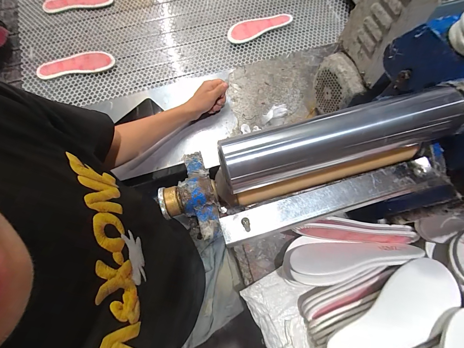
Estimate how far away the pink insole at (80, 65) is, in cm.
71.9
